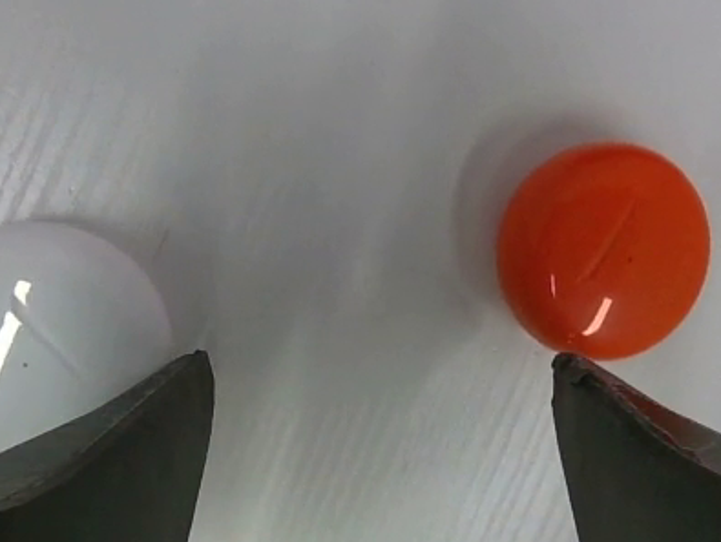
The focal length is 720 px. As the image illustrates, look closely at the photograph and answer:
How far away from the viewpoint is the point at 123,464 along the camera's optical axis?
99mm

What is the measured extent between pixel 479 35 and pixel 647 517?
0.107 metres

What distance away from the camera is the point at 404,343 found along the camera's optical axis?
164 mm

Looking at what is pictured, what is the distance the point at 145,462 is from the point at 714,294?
143 mm

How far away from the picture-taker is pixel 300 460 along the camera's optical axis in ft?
0.536

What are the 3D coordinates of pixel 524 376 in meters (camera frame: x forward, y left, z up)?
(0.171, -0.040, -0.026)

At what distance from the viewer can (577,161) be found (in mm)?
151

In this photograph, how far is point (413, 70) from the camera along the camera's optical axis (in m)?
0.156

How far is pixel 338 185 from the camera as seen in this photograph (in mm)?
156

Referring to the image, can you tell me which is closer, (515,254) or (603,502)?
(603,502)

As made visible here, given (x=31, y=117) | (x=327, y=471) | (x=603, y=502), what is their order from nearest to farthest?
(x=603, y=502) → (x=31, y=117) → (x=327, y=471)

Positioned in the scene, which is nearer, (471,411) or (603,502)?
(603,502)

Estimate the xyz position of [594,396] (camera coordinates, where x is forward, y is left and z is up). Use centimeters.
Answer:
(11.9, -4.0, -2.1)

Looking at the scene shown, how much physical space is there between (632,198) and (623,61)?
1.46 inches

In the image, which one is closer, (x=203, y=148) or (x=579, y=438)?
(x=579, y=438)

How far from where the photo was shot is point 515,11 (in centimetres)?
15.8

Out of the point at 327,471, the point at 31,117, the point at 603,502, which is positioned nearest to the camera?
the point at 603,502

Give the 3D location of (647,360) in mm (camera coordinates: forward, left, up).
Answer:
(177, -73, -23)

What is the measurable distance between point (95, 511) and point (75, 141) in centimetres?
8.2

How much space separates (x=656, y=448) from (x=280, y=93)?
101 millimetres

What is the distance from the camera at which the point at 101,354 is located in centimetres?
15.2

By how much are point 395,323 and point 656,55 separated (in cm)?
8.8

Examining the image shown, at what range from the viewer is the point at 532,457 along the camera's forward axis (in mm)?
175
